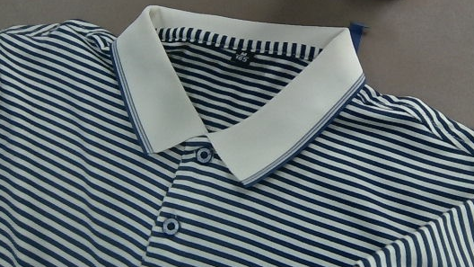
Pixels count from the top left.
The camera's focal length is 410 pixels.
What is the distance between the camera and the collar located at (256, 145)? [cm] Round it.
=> 28
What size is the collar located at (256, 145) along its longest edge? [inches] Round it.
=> 6
